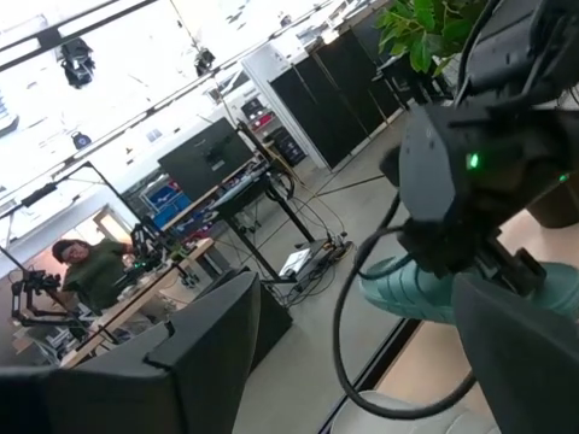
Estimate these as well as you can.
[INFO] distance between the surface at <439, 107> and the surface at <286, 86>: 5.32 metres
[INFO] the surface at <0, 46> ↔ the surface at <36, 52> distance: 0.16 metres
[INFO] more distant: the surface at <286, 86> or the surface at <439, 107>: the surface at <286, 86>
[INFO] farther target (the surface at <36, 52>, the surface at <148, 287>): the surface at <148, 287>
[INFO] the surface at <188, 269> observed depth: 3.01 metres
